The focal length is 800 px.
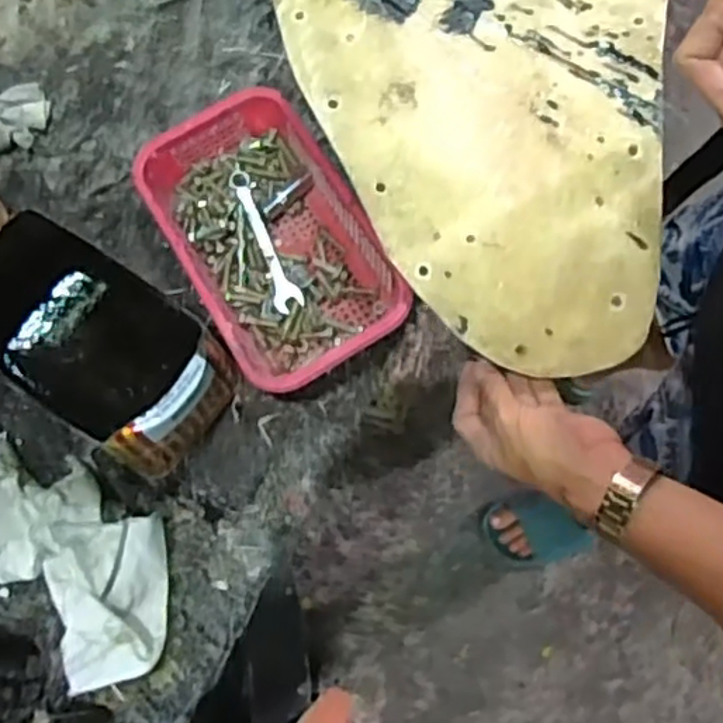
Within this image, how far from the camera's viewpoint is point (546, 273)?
21.24 inches

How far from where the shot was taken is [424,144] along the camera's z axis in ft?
1.782

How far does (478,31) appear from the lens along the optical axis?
55.8cm

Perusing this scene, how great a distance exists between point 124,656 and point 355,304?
28.7 centimetres

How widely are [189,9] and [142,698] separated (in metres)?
0.557

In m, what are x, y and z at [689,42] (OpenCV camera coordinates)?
(0.184, -0.179, 0.429)

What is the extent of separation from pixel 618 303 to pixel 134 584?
0.383 metres

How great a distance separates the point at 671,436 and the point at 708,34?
318 millimetres

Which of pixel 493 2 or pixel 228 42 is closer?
pixel 493 2

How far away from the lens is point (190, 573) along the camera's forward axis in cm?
60.2

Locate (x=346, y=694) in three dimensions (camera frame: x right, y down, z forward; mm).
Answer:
(-18, 515, 1292)

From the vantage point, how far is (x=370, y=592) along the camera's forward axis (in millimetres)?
1348

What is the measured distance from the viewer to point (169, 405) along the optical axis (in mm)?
524

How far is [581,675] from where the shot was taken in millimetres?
1301

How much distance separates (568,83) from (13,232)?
0.400 metres

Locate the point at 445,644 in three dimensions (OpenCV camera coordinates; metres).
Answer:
(0.140, 0.450, 1.314)

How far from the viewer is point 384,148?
542 millimetres

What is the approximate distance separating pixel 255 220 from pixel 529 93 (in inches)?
8.93

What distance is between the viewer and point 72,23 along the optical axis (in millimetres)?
704
